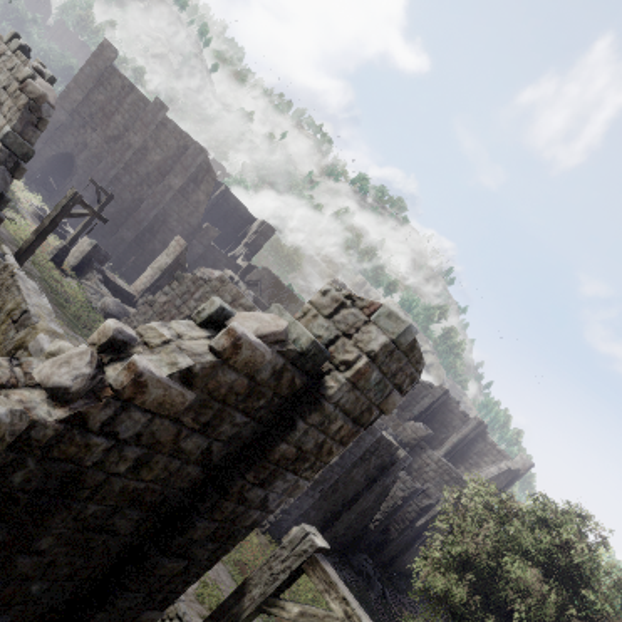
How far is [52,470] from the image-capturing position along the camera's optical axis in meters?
4.76

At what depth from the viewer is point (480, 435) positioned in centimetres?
4607

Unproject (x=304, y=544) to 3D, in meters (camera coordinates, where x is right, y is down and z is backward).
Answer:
(-0.06, 2.25, -4.85)

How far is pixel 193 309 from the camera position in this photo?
25615mm

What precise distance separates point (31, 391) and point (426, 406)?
151ft

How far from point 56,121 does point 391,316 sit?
44.4 m

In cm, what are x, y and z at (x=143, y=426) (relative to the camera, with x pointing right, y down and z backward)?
(-167, 117, -517)

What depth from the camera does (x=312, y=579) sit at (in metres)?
4.71

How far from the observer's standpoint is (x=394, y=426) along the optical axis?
39.7m

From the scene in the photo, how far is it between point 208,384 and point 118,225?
4484 cm

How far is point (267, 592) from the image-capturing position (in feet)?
15.7

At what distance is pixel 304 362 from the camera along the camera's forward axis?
615 cm

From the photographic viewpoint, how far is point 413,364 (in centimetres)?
710

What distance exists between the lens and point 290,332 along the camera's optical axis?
6234mm

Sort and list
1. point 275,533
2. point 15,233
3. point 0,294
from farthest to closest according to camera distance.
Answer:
point 15,233 → point 275,533 → point 0,294

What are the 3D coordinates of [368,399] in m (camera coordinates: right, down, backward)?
(0.74, 1.20, -6.97)

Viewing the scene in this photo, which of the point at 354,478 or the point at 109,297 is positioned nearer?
the point at 354,478

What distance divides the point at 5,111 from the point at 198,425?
12687 millimetres

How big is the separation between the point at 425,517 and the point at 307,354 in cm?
3236

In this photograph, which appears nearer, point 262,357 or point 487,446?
point 262,357

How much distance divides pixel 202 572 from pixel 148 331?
13.0ft

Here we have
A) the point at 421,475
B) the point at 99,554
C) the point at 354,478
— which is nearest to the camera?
the point at 99,554
